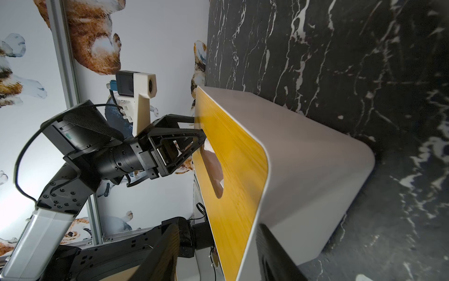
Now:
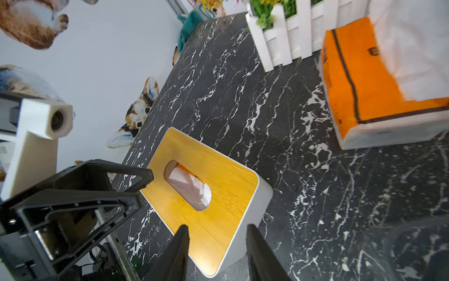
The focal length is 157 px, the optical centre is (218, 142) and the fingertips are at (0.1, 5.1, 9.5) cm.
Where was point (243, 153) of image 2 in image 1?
[293, 86]
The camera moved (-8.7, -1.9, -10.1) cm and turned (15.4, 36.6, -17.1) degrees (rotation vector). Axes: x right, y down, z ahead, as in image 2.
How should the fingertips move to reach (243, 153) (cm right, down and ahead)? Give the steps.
In image 1: (293, 86)
Lens distortion: small
Corrected for the turn = (293, 86) rotated by (-15.4, -36.6, 17.1) degrees = (193, 141)
Shift in x = 193 - 243 = -50 px
Pixels from centre = 193 - 218 = -25 px
Depth = (focal length * move right - pixels from centre * move ahead) / shift = (157 * (-8.7) - (-25) * (-10.1)) / (-50) = (-1365.9 - 252.5) / (-50) = -1618.4 / (-50) = 32.4 cm
Right of the camera: about 5.3 cm
Down from the camera: about 2.2 cm
From the fingertips = (right, down, depth) - fingertips = (5.3, 2.2, 32.4) - (0.1, 5.1, 9.5) = (5.2, -2.9, 22.9) cm
Between the fingers? no
